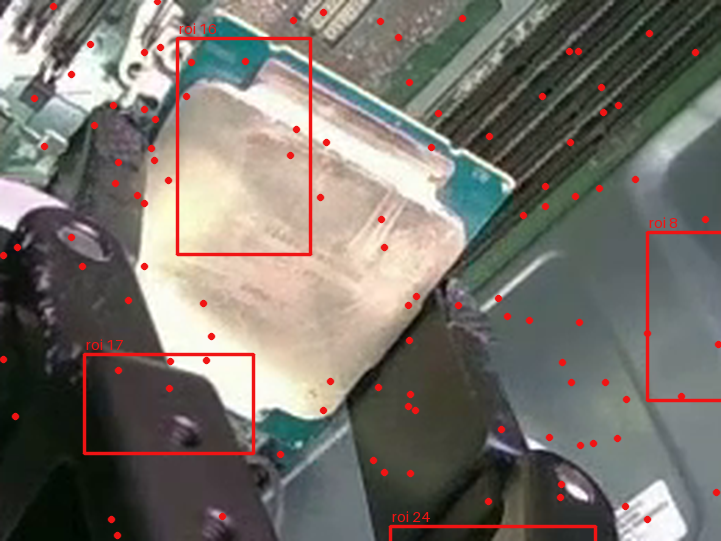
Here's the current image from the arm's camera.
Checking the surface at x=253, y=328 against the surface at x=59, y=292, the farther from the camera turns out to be the surface at x=253, y=328.
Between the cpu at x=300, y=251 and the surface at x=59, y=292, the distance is 5 cm.
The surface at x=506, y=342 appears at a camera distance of 31 cm.
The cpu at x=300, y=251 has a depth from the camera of 14 cm.
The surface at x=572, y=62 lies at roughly 30 cm from the camera.
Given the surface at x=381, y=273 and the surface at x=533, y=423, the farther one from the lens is the surface at x=533, y=423.
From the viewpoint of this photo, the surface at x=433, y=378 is 14 cm away.
